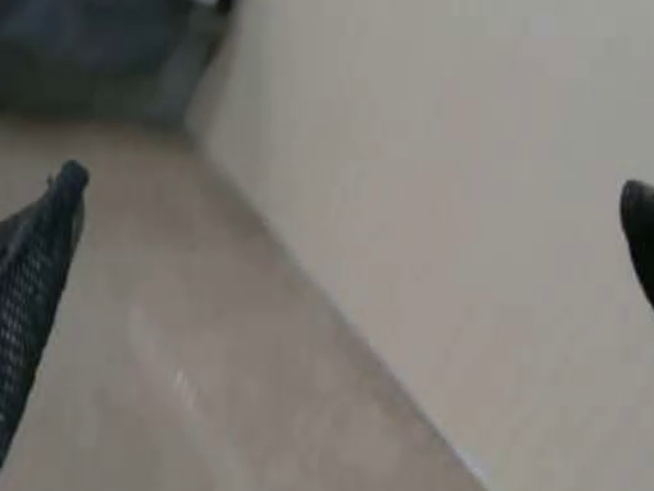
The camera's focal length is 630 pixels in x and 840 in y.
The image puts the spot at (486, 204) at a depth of thirty-nine inches.
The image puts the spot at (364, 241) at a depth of forty-three inches.
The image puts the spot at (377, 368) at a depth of forty-two inches.
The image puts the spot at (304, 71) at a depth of forty-five inches.
